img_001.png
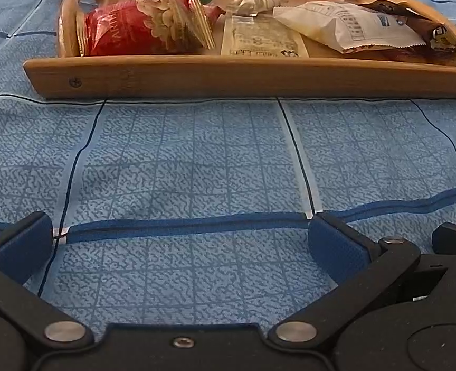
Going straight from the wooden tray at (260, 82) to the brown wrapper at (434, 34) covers 17 cm.
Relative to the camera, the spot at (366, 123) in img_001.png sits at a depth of 23 cm.
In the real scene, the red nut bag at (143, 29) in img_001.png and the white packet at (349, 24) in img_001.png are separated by 15 cm, point to point.
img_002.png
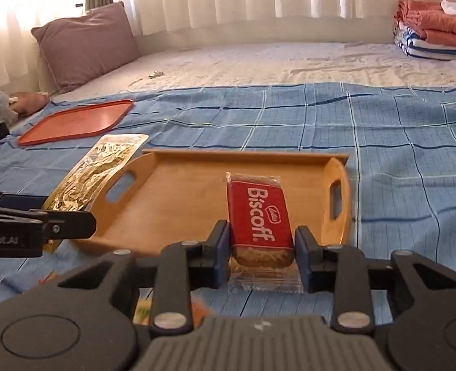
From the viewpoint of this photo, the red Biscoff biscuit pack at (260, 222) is 14 cm away.
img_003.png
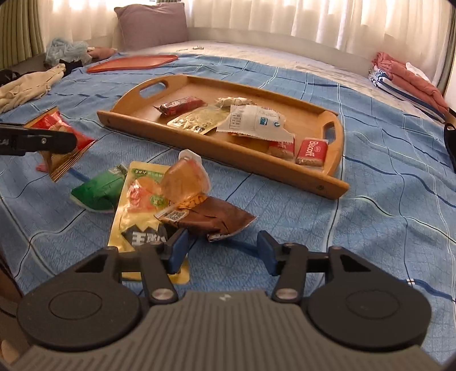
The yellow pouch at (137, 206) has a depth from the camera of 17 cm.
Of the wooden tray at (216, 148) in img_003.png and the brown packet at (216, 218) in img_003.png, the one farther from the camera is the wooden tray.
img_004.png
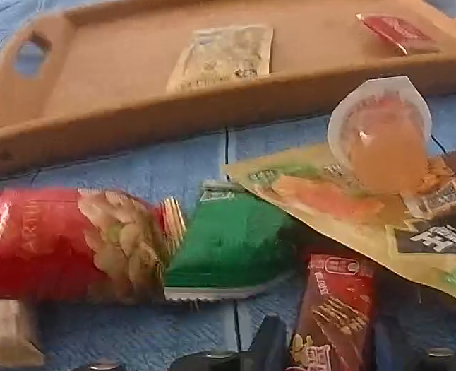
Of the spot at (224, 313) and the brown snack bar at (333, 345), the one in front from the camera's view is the brown snack bar at (333, 345).
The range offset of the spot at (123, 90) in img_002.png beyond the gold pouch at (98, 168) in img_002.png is 90 cm.
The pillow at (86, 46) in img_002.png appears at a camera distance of 140 cm.
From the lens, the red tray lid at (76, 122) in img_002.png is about 88 cm away.
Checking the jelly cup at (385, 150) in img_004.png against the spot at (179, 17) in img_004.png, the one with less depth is the jelly cup at (385, 150) in img_004.png.
